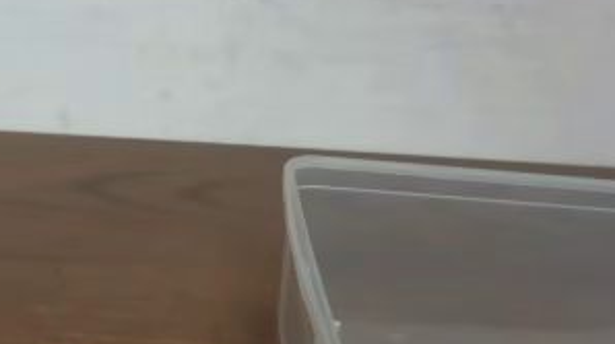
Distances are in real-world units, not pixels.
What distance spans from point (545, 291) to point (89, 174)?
1.126 ft

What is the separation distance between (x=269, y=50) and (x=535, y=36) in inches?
9.04

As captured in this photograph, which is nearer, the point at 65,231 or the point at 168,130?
the point at 65,231

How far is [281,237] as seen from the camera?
1.616ft

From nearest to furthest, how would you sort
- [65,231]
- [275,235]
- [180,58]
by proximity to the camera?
[65,231] < [275,235] < [180,58]

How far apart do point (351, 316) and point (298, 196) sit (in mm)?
108

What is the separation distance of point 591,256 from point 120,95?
38.6cm

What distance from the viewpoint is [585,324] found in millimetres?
438

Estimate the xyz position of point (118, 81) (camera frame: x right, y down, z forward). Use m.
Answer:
(-0.165, -0.079, 0.575)

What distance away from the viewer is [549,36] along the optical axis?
62.8cm

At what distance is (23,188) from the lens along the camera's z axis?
491mm

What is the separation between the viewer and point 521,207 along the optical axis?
386 mm

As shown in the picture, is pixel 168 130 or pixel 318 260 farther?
pixel 168 130

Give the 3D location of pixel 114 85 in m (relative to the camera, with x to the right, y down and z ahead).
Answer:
(-0.169, -0.075, 0.575)

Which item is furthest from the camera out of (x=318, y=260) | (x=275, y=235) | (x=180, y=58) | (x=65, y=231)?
(x=180, y=58)

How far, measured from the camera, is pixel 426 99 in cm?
63.4

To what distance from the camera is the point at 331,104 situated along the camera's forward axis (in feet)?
2.032

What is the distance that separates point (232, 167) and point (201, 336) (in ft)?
0.765

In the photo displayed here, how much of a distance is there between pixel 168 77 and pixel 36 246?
0.212 m

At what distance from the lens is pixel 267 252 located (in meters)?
0.470

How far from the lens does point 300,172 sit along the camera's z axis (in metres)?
0.362

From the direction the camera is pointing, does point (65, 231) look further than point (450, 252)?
Yes

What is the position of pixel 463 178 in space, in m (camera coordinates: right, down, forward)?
(0.082, 0.004, 0.383)
